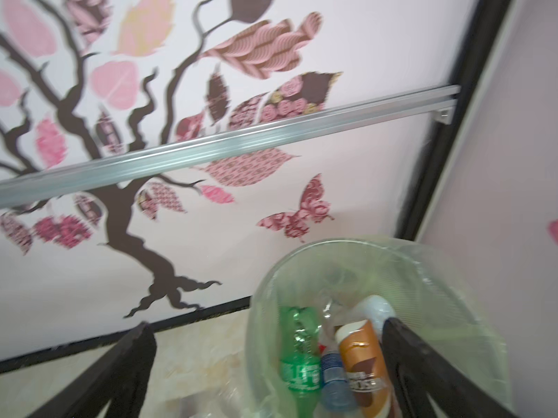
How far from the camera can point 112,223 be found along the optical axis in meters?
0.432

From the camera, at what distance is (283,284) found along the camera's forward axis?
0.360 m

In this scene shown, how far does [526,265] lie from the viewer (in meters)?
0.388

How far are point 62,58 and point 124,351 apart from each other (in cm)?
35.5

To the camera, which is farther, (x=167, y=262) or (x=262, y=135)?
(x=167, y=262)

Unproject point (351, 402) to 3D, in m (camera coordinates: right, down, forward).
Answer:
(0.100, 0.255, 0.349)

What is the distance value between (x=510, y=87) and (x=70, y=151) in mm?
653

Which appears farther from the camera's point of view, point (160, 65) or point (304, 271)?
point (304, 271)

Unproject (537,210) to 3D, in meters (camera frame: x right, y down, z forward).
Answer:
(0.367, 0.001, 0.356)

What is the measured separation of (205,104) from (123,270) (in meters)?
0.398

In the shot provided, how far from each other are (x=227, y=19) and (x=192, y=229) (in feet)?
1.167

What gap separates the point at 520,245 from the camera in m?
0.389

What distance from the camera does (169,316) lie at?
2.015ft

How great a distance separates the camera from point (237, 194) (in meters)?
0.464

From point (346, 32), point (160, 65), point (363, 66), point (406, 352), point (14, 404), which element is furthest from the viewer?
point (14, 404)

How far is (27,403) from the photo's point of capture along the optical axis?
49.0cm

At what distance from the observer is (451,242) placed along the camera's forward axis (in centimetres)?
51.8
